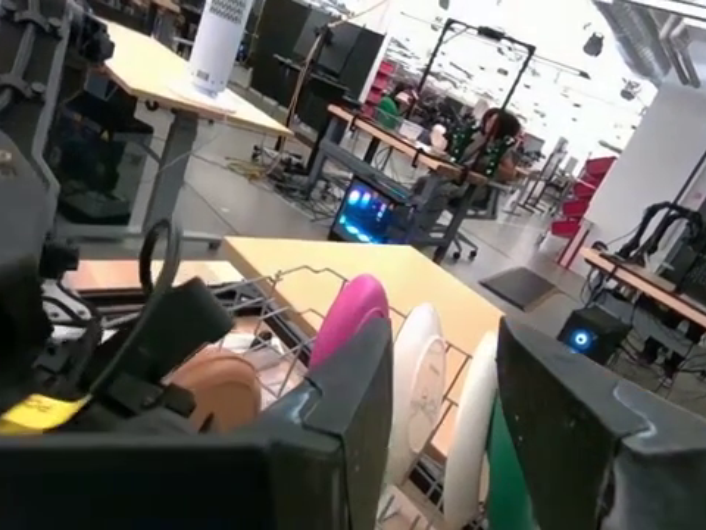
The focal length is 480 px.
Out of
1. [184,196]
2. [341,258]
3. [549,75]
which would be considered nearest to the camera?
[341,258]

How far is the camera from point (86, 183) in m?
2.235

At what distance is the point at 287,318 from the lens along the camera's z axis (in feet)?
2.787

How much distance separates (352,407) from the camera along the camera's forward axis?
2.69 inches

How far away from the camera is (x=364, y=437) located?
7.4 cm

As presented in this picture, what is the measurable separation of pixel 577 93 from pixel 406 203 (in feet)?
9.778

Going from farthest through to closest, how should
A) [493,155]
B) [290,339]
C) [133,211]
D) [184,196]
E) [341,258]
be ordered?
1. [493,155]
2. [184,196]
3. [133,211]
4. [341,258]
5. [290,339]

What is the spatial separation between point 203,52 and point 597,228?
3.923 m

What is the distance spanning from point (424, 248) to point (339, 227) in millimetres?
639

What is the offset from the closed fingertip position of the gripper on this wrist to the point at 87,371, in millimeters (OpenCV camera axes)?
(-142, 32, 121)

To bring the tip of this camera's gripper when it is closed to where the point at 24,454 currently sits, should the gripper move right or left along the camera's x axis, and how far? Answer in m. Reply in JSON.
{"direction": "left", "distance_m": 0.044}

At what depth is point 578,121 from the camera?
469.6 centimetres

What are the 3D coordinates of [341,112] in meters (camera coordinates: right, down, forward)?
(-0.071, -1.105, 3.440)

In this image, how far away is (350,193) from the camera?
10.020 feet

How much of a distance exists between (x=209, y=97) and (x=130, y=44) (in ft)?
2.833

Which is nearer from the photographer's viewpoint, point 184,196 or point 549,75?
point 184,196

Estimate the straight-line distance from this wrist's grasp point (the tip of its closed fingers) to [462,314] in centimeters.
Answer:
114.7

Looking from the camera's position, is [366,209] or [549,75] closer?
[366,209]

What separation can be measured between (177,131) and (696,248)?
111.89 inches

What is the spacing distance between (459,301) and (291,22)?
3.235 m

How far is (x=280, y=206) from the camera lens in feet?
10.824

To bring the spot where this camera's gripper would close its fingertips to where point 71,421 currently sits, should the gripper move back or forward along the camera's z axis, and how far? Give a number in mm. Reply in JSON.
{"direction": "forward", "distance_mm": 105}

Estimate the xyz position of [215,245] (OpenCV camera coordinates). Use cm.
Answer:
(-69.4, -10.2, 248.8)

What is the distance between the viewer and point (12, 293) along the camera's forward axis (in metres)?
0.183

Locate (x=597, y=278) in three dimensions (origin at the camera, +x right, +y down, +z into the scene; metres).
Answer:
(1.491, 0.085, 2.744)

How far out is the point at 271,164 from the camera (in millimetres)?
3746

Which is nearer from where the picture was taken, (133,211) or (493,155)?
(133,211)
